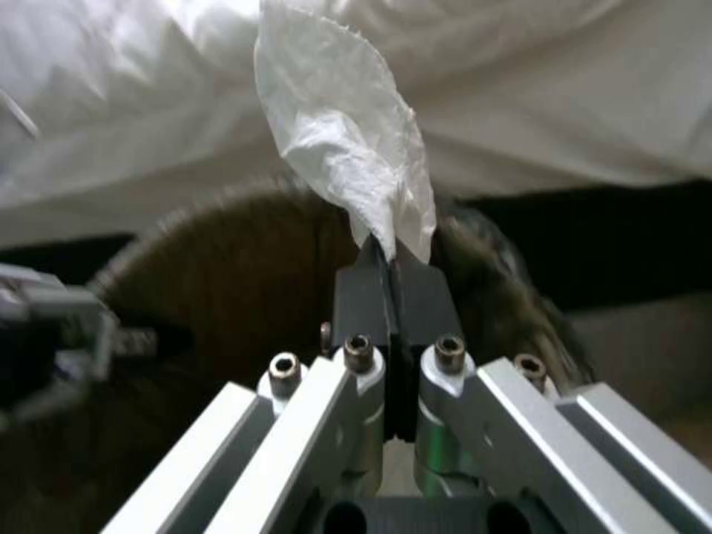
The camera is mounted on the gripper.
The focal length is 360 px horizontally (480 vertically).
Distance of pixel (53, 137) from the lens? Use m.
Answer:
0.290 m
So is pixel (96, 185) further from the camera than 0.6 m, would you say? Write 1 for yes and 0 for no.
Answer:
0
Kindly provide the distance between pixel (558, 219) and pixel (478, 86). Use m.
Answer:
0.169 m
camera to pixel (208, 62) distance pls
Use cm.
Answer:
29.7 cm
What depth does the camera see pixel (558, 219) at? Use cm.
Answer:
43.4 cm
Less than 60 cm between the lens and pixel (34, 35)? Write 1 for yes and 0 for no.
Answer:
1
